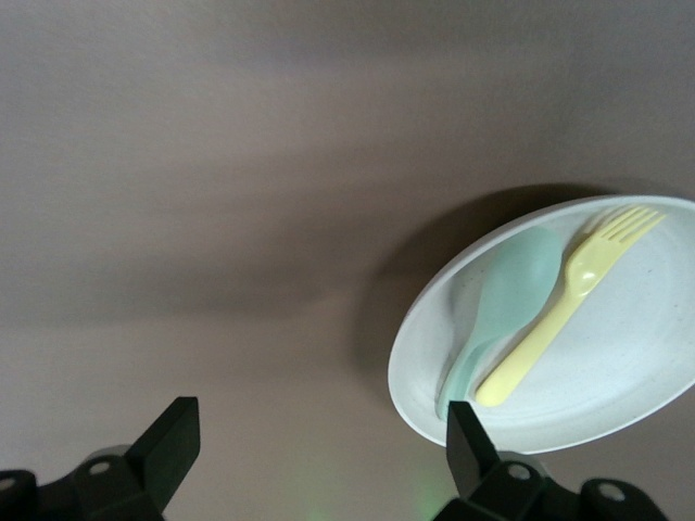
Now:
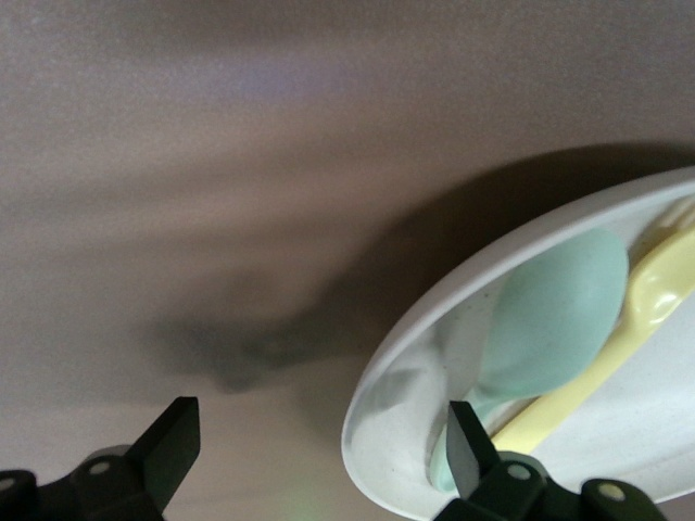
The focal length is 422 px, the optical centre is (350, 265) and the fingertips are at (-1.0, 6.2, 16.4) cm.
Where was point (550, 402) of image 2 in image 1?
[521, 348]
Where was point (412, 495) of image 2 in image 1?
[426, 423]
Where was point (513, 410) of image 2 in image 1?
[497, 360]
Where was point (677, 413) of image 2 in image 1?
[610, 371]
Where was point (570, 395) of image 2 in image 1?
[534, 346]
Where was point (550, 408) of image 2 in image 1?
[521, 354]
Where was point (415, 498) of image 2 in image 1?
[428, 425]
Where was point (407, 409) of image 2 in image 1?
[426, 355]
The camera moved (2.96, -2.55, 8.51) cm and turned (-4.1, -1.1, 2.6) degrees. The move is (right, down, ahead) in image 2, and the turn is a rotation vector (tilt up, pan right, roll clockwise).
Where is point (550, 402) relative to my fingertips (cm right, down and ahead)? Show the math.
Match in image 1: (521, 348)
Lens distortion: small
With the camera's turn undone = (521, 348) rotated by (4.1, 1.1, -2.6) degrees = (532, 310)
Shift in y = 310 - 402 = -92 px
Pixels from centre = 310 - 265 = 45 px
Depth = (focal length × move down - pixels from centre × move ahead) / shift = (422 × (-2.55) - 45 × 8.51) / (-92) = (-1076.1 - 382.95) / (-92) = -1459.05 / (-92) = 15.9 cm
Right of the camera = (x - centre x) × depth / focal length = (550 - 350) × 15.9 / 422 = 7.5 cm
Down from the camera = (y - centre y) × depth / focal length = (402 - 265) × 15.9 / 422 = 5.2 cm
Offset = (right, down, depth) - fingertips = (7.5, 5.2, 15.9) - (-1.0, 6.2, 16.4) = (8.5, -1.0, -0.5) cm
Between the fingers? no
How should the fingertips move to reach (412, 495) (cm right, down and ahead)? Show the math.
Match in image 1: (426, 423)
Lens distortion: small
With the camera's turn undone = (426, 423) rotated by (4.1, 1.1, -2.6) degrees = (439, 386)
Shift in y = 386 - 495 = -109 px
Pixels from centre = 386 - 265 = 121 px
Depth = (focal length × move down - pixels from centre × move ahead) / shift = (422 × (-2.55) - 121 × 8.51) / (-109) = (-1076.1 - 1029.71) / (-109) = -2105.81 / (-109) = 19.3 cm
Right of the camera = (x - centre x) × depth / focal length = (412 - 350) × 19.3 / 422 = 2.8 cm
Down from the camera = (y - centre y) × depth / focal length = (495 - 265) × 19.3 / 422 = 10.5 cm
Offset = (right, down, depth) - fingertips = (2.8, 10.5, 19.3) - (-1.0, 6.2, 16.4) = (3.8, 4.3, 2.9) cm
Between the fingers? no
